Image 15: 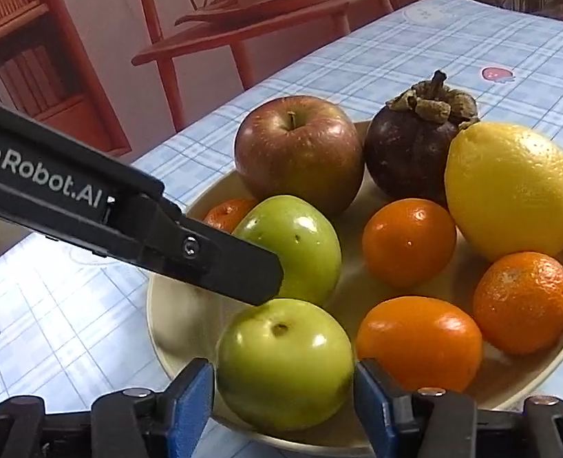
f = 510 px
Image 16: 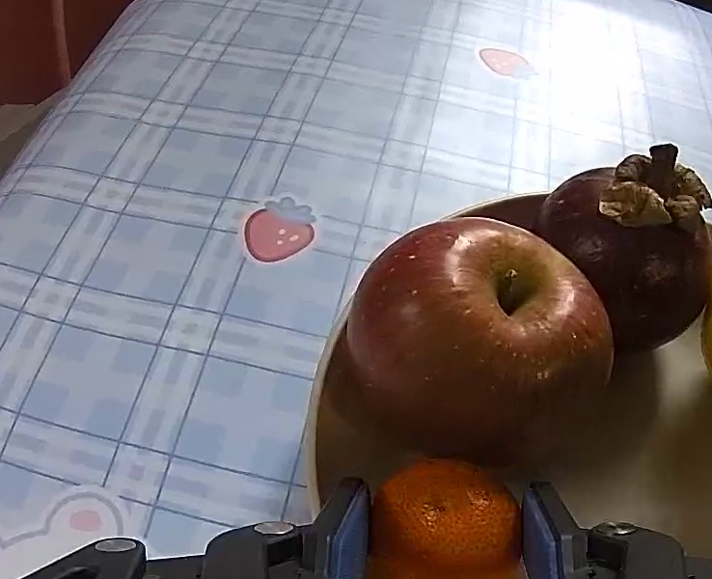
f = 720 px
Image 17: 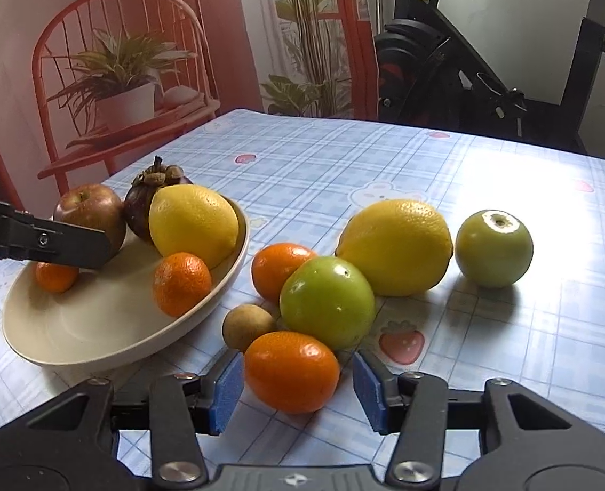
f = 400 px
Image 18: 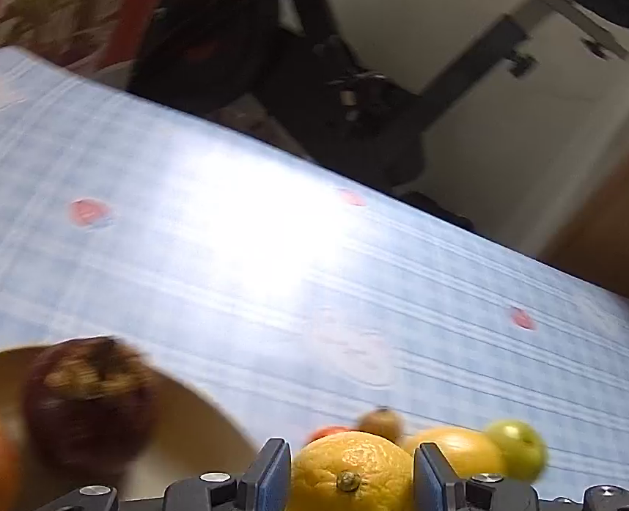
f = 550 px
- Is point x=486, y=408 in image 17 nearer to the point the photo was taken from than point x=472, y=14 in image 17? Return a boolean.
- true
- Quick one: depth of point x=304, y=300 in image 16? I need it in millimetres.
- 215 mm
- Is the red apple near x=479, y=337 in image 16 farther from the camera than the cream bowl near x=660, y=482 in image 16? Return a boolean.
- false
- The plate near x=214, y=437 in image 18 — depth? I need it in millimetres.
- 220 mm
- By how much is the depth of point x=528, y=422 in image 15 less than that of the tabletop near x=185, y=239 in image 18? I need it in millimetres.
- 244 mm
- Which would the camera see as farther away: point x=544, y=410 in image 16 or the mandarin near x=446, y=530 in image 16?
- point x=544, y=410 in image 16
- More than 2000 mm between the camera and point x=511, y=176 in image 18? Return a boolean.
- false
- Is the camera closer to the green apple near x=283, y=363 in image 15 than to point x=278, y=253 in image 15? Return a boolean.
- true
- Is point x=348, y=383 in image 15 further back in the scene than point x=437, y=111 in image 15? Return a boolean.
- false
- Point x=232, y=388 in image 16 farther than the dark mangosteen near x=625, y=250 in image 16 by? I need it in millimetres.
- 26 mm
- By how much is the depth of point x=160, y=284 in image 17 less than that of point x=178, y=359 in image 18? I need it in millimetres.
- 61 mm
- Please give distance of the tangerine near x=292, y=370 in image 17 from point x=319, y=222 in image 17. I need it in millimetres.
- 154 mm
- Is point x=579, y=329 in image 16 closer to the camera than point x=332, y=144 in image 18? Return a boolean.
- true
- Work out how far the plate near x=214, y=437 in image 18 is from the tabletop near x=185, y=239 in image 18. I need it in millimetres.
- 137 mm
